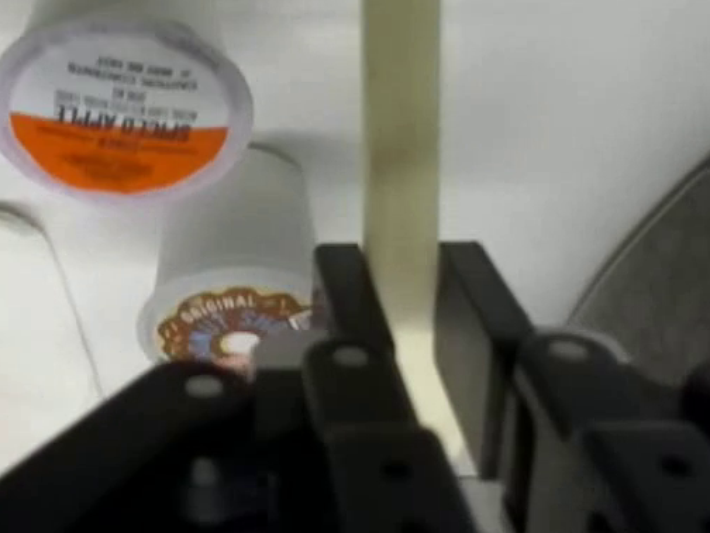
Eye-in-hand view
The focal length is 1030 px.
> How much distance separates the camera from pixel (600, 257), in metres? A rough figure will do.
0.32 m
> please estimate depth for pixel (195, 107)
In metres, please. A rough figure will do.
0.19 m
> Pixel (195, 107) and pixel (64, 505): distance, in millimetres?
103 mm
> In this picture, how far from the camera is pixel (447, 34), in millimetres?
244 mm
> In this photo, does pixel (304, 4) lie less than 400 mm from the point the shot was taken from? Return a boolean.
true
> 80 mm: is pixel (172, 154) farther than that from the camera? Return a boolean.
true
